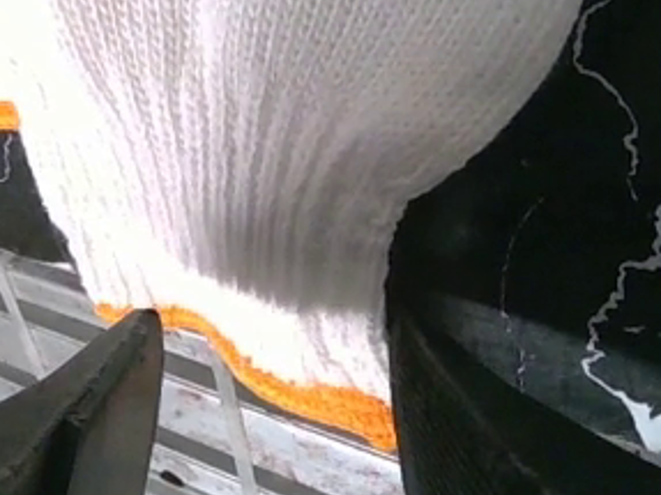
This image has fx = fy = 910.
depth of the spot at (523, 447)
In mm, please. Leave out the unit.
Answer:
89
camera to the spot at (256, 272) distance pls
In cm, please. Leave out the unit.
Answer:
15
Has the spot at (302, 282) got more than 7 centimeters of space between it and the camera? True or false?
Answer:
True
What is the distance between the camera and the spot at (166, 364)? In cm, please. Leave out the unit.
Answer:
22
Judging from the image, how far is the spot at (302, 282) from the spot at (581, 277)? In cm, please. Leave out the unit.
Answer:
4
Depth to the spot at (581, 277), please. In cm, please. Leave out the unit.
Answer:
14
